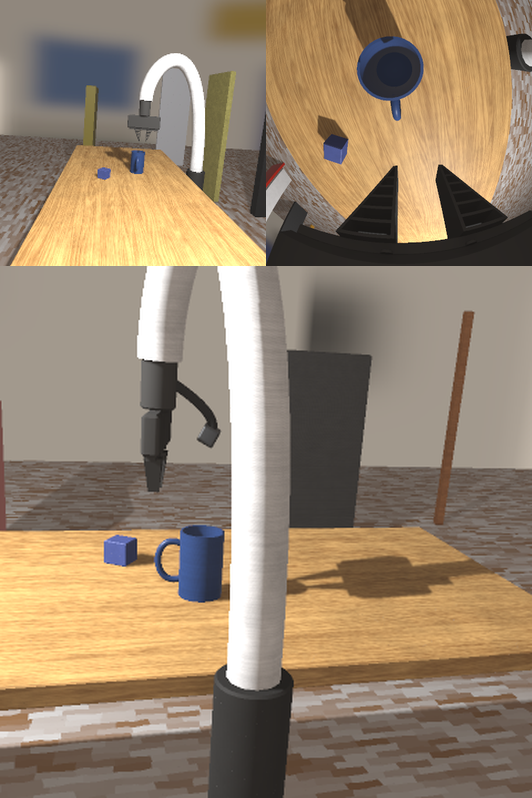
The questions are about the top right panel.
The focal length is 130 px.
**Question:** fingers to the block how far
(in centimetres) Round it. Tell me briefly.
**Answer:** I estimate 19 cm.

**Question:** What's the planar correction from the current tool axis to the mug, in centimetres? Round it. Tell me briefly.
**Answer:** Move 3 cm left and 7 cm up to align with the mug.

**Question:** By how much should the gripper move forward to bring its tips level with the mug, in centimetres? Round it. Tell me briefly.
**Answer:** Still 16 cm.

